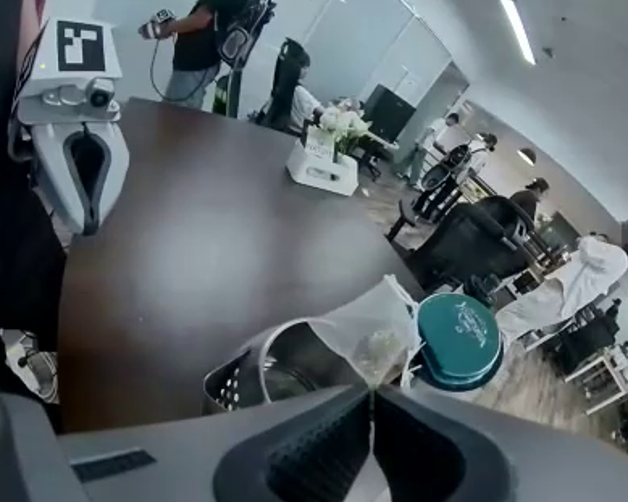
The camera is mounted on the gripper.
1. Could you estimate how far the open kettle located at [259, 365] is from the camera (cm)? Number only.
15.6
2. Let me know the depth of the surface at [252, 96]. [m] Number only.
2.738
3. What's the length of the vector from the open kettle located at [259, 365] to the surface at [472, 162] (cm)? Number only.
400.4
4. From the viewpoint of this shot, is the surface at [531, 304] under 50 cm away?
No.
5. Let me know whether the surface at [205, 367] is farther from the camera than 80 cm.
No.
